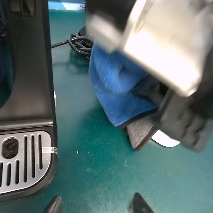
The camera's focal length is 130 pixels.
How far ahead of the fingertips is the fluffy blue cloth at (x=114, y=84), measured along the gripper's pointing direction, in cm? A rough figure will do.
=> approximately 7 cm
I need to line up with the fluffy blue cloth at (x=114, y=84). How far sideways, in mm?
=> right 18 mm
